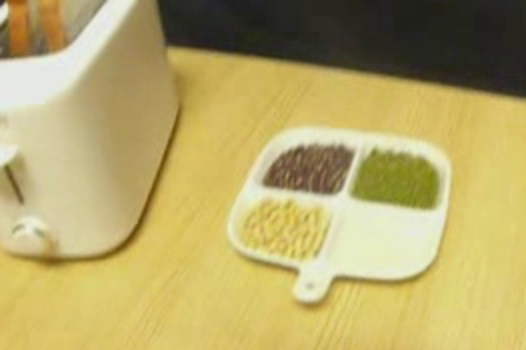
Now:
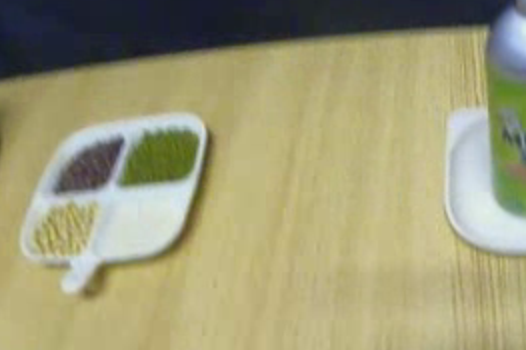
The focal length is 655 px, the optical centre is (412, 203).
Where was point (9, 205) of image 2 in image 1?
[197, 183]
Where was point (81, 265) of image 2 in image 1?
[313, 272]
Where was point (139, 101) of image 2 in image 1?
[357, 114]
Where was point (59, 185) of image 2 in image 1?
[271, 178]
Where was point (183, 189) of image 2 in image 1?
[430, 218]
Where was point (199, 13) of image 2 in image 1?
[417, 43]
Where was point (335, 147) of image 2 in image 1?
out of view
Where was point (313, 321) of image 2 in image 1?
out of view
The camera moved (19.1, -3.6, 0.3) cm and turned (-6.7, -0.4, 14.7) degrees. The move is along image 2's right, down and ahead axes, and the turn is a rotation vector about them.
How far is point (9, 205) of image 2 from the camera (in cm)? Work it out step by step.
Same point in image 1: (197, 183)
Lens distortion: too large to triangulate
Depth by eye ≈ 53.2 cm
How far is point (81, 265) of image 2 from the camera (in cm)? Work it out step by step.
Same point in image 1: (313, 272)
Lens distortion: too large to triangulate
Depth by eye ≈ 44.2 cm
